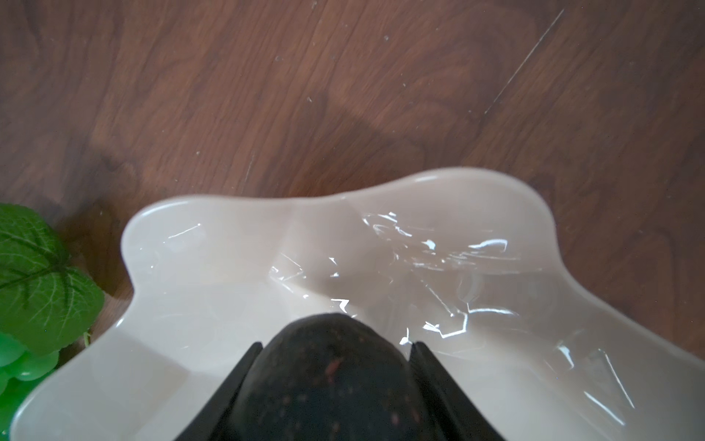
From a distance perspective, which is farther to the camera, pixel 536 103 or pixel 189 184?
pixel 189 184

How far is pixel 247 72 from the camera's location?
130 mm

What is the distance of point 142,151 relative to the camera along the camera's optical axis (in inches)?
5.58

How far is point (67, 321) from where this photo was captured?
0.421ft

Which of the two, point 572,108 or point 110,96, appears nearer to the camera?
point 572,108

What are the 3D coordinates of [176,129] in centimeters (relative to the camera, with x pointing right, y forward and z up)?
(-9.3, 13.8, 4.6)

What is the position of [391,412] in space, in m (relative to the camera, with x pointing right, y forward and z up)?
(0.012, 0.060, -0.044)

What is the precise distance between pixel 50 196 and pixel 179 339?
0.120 m

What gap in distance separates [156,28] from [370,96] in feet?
0.393

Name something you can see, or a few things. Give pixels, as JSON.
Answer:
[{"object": "avocado", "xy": [327, 389]}, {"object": "bowl", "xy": [343, 199]}]

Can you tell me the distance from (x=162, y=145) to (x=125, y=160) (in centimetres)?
2.6

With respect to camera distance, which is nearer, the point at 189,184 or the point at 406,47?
the point at 406,47

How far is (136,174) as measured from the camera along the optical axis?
144 millimetres

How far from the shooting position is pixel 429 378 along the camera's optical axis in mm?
69

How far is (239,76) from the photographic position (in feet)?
0.429

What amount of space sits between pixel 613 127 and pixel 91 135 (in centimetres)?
27.5

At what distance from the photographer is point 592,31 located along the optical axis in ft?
0.367

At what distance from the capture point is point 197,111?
136 millimetres
